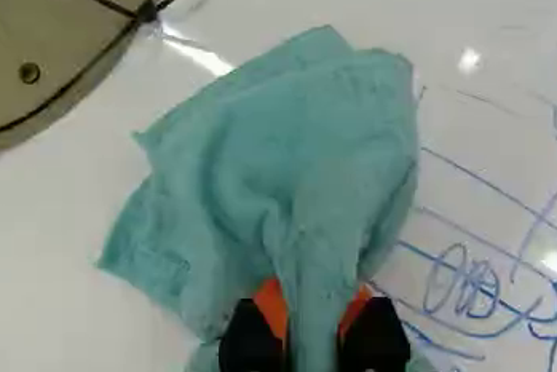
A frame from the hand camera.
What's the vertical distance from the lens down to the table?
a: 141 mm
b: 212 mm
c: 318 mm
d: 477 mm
b
